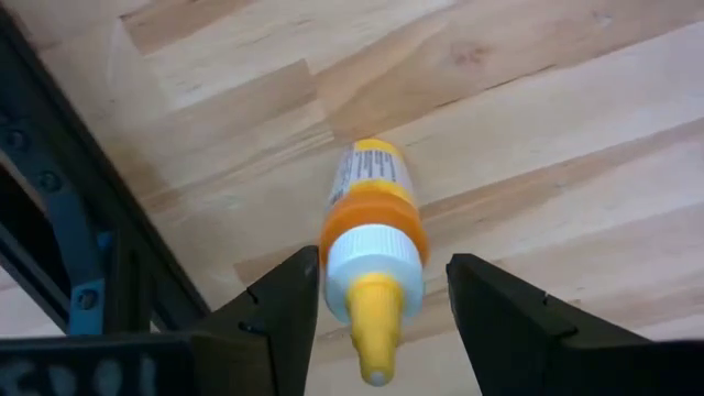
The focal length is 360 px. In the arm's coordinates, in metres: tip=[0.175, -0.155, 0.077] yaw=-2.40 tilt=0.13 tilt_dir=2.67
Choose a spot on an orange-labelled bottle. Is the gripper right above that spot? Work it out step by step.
Orange-labelled bottle: at (372, 237)
Going straight down, the gripper lands at: (387, 263)
Error right in the picture: about -0.006 m
Error up in the picture: about 0.013 m
Picture right, in the arm's axes = (cos(yaw), sin(yaw)) = (cos(-2.40), sin(-2.40)) = (-0.737, -0.675)
Picture up, in the arm's axes = (-sin(yaw), cos(yaw)) = (0.675, -0.737)
Move = error right * picture right + error up * picture up = -0.006 * (-0.737, -0.675) + 0.013 * (0.675, -0.737) = (0.013, -0.006) m
Goal = tip + move = (0.175, -0.155) + (0.013, -0.006) = (0.188, -0.161) m
Length of the move = sqrt(0.013^2 + (-0.006)^2) = 0.014 m
Lined up (within 0.02 m)? 0.014 < 0.02, so yes
